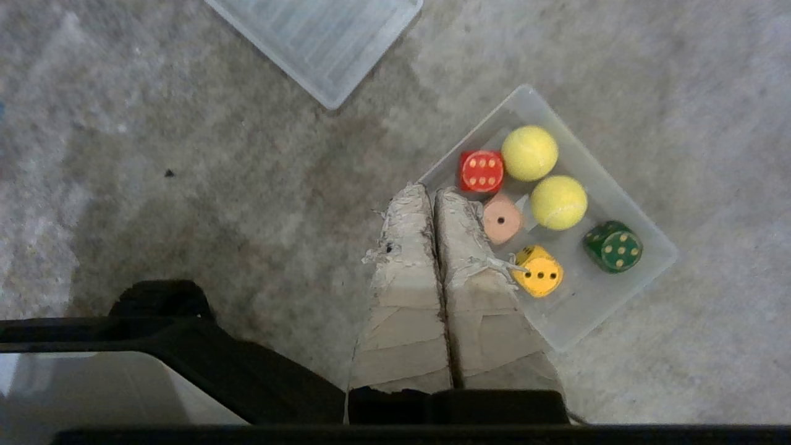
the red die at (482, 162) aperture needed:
4.9 centimetres
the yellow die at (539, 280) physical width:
6.0 centimetres
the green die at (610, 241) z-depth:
46.1 centimetres
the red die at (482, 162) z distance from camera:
46.0 centimetres
